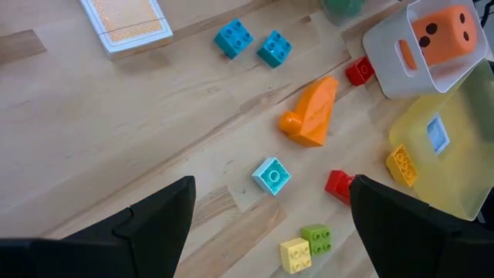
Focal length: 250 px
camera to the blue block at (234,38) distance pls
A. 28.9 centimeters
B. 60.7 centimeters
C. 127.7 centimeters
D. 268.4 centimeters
A
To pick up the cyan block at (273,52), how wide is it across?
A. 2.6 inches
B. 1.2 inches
B
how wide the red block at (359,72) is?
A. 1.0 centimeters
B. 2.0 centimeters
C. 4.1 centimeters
C
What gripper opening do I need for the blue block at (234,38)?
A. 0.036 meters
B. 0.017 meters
A
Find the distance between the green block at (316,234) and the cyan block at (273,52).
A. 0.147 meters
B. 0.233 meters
B
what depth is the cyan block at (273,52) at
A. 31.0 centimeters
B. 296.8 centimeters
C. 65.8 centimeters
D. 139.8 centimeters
A
